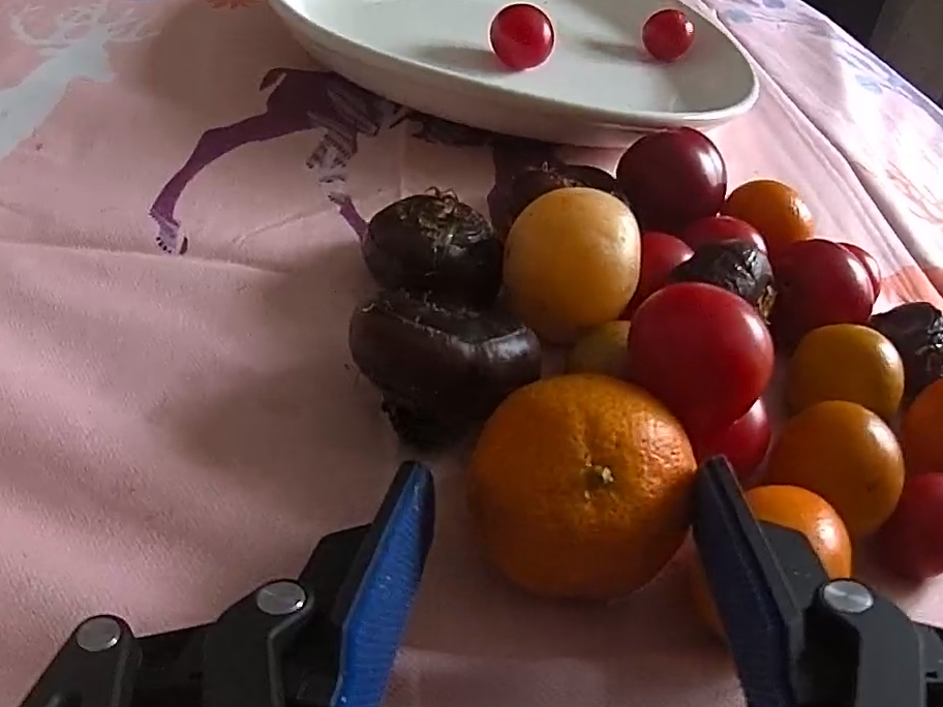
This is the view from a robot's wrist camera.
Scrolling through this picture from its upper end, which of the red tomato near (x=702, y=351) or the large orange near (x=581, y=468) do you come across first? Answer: the red tomato
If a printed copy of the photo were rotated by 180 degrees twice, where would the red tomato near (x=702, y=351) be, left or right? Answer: right
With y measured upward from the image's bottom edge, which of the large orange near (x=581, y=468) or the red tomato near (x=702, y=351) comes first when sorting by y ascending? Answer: the large orange
